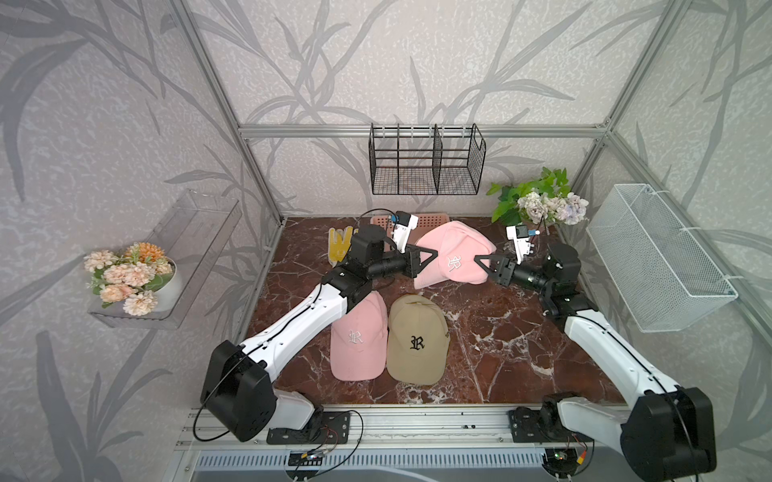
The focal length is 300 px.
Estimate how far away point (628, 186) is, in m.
0.789
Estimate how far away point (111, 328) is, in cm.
56.9
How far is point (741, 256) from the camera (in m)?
0.603
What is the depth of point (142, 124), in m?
0.640
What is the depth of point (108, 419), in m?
0.569
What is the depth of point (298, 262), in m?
1.085
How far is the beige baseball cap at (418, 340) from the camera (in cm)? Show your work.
True size ≈ 18.7 cm
Edges: (387, 340), (450, 340)
Size in pixels = 450 - 387 = 63 px
Depth = focal length × true size / size in pixels = 300 × 18.7 / 63 = 89.0 cm
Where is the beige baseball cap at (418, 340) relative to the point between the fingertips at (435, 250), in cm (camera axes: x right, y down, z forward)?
-3.7, 25.5, 9.9
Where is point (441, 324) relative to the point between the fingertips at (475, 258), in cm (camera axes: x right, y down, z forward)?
-7.3, 19.9, 10.8
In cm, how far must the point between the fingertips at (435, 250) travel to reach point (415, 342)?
27.9
